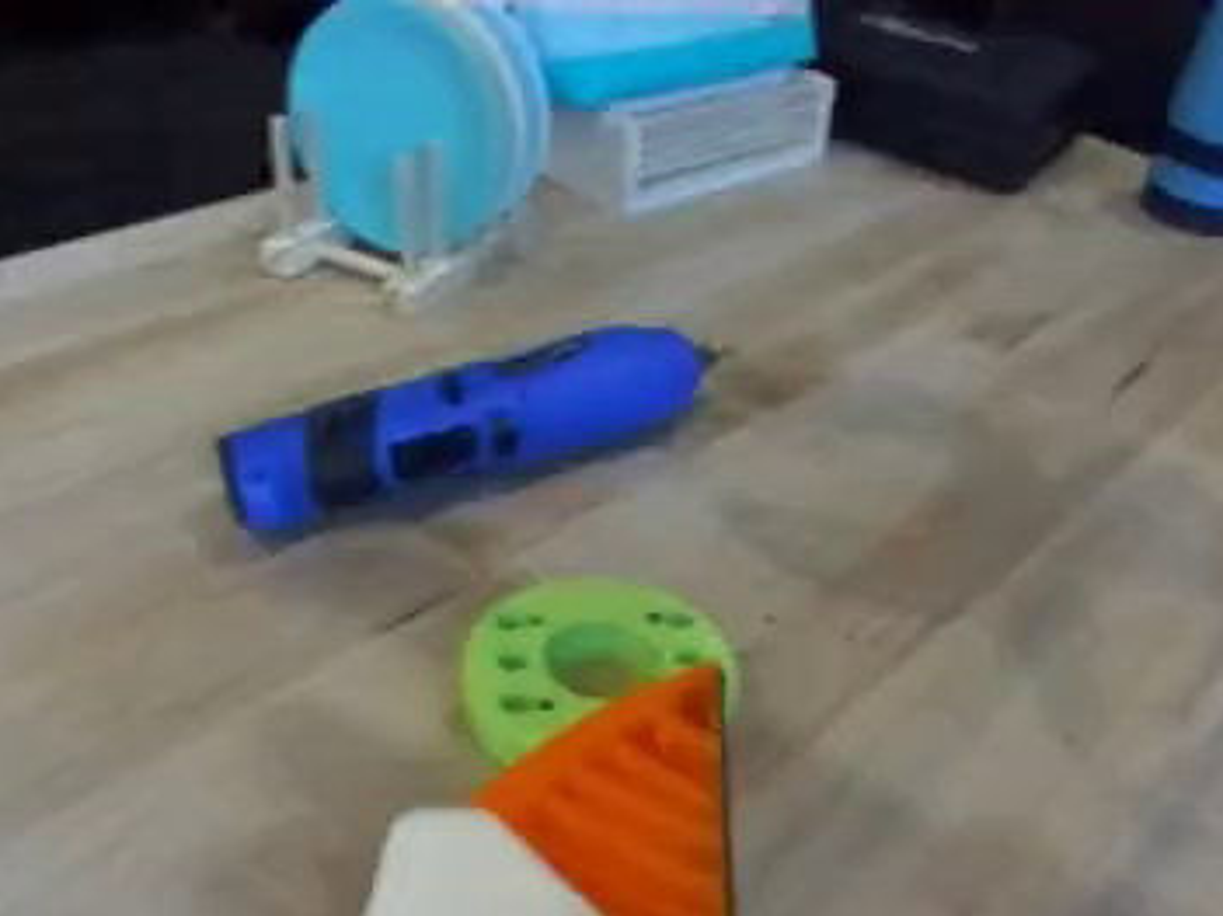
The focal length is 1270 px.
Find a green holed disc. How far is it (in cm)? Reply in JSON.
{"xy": [576, 639], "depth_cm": 43.3}
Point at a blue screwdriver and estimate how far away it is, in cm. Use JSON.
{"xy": [506, 416], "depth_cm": 49.5}
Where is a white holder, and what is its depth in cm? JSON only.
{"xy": [304, 245], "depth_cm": 62.9}
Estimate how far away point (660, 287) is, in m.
0.674
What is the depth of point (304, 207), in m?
0.648
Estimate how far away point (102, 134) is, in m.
2.824
